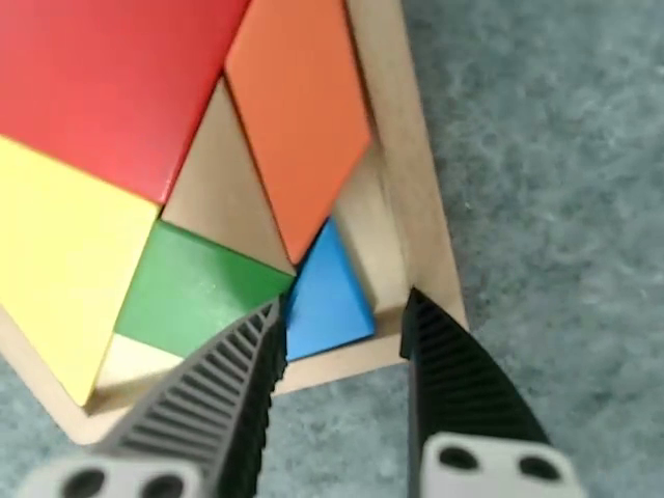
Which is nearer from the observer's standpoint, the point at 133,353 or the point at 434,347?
the point at 434,347

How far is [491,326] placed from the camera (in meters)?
0.13

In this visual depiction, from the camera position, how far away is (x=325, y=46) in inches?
3.55

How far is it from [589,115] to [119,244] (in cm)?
11.1

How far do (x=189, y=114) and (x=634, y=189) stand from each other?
103 mm

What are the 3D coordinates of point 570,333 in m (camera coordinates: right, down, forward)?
(0.066, 0.023, 0.131)

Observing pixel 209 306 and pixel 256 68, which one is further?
pixel 209 306

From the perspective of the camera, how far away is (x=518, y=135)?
0.10 meters

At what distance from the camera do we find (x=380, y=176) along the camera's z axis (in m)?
0.11

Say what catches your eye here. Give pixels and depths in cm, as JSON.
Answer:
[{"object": "small light blue triangle", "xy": [327, 301], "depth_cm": 12.1}]

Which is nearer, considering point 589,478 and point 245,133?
point 245,133

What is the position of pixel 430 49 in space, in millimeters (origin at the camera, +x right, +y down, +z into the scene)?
(20, -41, 96)

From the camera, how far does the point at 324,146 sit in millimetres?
100

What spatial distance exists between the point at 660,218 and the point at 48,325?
157mm

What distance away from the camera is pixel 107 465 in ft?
0.23

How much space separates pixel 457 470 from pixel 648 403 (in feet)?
0.36

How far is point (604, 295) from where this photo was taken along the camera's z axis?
0.412 feet

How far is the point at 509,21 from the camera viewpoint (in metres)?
0.09
